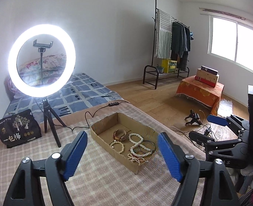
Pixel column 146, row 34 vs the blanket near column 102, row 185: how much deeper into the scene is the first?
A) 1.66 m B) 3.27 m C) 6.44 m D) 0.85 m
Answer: A) 1.66 m
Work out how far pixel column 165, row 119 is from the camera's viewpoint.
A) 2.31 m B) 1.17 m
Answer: B) 1.17 m
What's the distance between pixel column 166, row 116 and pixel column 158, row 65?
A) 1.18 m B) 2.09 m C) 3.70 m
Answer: A) 1.18 m
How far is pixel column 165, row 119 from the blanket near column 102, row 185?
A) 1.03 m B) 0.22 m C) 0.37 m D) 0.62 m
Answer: A) 1.03 m
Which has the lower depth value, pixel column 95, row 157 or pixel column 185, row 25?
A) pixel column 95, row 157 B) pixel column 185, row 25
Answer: A) pixel column 95, row 157
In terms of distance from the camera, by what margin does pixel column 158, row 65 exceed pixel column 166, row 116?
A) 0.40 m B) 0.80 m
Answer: B) 0.80 m
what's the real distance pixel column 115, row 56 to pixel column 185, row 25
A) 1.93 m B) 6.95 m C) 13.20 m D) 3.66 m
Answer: A) 1.93 m
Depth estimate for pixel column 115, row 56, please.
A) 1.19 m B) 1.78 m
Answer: B) 1.78 m
